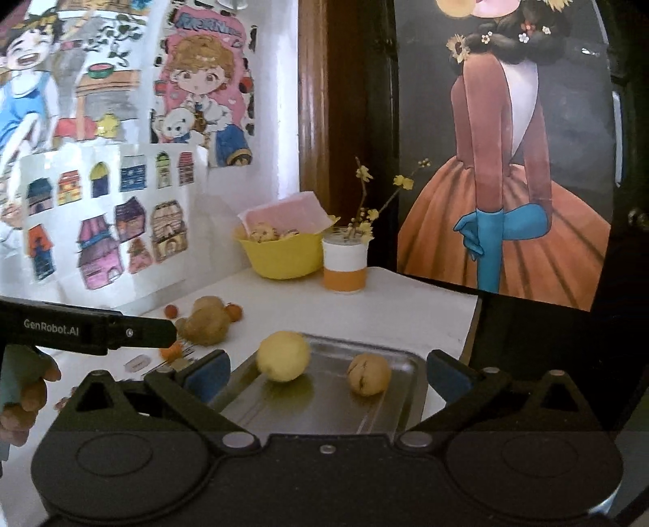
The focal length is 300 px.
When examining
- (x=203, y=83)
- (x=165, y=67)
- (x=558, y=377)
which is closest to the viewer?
(x=558, y=377)

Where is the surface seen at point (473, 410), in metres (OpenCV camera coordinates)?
(0.036, 0.032, 0.064)

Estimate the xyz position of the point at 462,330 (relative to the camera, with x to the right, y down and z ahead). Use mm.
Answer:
(200, 75, 415)

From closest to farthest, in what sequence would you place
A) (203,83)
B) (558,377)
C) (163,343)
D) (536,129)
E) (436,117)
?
(558,377) → (163,343) → (203,83) → (536,129) → (436,117)

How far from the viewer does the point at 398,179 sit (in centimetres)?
46.1

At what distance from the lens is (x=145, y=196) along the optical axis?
1.376 feet

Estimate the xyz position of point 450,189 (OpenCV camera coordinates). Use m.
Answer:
(0.314, -0.232, 0.707)

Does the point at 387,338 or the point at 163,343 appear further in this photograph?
the point at 387,338

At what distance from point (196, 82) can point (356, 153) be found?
1.432ft

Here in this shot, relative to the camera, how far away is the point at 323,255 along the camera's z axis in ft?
1.790

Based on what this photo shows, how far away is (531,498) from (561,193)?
783 mm

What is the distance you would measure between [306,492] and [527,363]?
0.924m

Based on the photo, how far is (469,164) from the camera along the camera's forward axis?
2.164ft

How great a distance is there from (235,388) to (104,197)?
1.123 feet

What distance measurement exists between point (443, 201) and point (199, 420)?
30.81 inches

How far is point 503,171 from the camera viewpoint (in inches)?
24.31

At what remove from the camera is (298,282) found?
594 millimetres

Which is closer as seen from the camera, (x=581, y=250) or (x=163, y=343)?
(x=163, y=343)

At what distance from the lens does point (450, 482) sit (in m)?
0.042

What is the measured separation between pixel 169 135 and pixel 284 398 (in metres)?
0.467

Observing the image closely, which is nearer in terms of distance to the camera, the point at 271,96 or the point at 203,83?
the point at 203,83

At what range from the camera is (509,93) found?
534 mm

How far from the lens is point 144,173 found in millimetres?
411
